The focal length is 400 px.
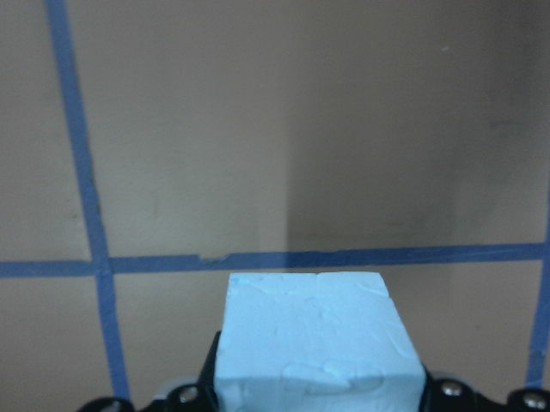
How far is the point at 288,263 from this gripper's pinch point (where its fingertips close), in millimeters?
62

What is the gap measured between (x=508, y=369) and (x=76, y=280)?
251 mm

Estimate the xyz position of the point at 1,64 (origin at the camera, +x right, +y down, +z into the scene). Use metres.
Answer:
(-0.133, -0.068, 0.192)

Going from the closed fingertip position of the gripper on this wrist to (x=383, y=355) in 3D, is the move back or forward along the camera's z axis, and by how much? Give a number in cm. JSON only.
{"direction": "back", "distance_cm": 4.6}

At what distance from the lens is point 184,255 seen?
8.49 inches

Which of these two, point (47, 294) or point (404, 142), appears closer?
point (404, 142)

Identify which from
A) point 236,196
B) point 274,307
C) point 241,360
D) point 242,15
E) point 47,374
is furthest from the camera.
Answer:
point 47,374

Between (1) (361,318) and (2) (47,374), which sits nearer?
(1) (361,318)

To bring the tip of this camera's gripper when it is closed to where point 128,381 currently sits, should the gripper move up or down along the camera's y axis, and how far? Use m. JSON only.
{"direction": "down", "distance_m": 0.047}

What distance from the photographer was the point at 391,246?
21.2 cm

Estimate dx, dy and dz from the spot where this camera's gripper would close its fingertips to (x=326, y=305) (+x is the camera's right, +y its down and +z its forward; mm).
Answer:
(5, -24, -26)

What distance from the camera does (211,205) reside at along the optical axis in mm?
208

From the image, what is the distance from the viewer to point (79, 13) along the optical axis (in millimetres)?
185

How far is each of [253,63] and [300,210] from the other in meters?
0.08

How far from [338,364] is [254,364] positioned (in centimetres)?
2.3

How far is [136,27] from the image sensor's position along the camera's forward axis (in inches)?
7.33

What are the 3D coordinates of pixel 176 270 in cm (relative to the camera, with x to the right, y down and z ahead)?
(-5.5, 3.5, 21.8)

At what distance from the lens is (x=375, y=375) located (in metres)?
0.11

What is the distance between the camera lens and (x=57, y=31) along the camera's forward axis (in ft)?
0.61

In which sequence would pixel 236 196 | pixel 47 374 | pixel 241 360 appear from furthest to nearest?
1. pixel 47 374
2. pixel 236 196
3. pixel 241 360

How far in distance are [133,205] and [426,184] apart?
0.15 m

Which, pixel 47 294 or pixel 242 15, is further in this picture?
pixel 47 294

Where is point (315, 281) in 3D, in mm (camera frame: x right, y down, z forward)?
(14, 28, 148)

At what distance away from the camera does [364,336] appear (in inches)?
4.77

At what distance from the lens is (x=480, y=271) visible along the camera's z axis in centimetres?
21.5

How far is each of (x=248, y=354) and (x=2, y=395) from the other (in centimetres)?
21.9

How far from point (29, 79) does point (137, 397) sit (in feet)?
0.61
